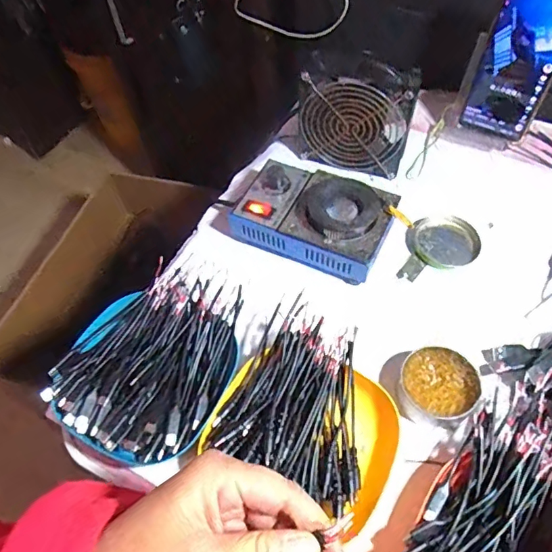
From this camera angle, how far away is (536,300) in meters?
0.462

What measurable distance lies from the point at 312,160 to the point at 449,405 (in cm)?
32.0

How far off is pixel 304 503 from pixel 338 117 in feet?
1.307

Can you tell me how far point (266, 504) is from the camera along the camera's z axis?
0.246m

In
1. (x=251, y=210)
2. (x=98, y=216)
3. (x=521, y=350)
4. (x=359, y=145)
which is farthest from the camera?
(x=98, y=216)

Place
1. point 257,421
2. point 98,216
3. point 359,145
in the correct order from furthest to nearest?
point 98,216, point 359,145, point 257,421

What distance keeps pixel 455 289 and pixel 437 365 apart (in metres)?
0.099

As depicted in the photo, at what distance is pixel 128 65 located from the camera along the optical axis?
3.336 feet

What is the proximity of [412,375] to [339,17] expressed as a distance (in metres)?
0.471

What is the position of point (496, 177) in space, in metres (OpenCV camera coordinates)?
(0.254, -0.113, 0.560)

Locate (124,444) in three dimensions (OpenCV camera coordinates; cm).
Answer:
(-11.8, 13.0, 37.6)

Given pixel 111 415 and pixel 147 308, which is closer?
pixel 111 415

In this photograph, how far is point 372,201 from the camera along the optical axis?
1.538 feet

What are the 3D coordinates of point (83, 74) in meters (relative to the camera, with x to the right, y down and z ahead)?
(-0.476, -0.498, 1.203)

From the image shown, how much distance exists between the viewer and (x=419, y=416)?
40.1cm

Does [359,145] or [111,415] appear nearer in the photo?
[111,415]

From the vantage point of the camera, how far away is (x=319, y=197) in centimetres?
47.7

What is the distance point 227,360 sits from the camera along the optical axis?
1.355ft

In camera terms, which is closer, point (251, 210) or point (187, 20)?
point (251, 210)

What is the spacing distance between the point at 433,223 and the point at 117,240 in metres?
0.789

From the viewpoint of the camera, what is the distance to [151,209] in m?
1.048

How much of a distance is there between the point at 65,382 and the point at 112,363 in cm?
3.8

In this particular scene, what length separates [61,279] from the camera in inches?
44.73
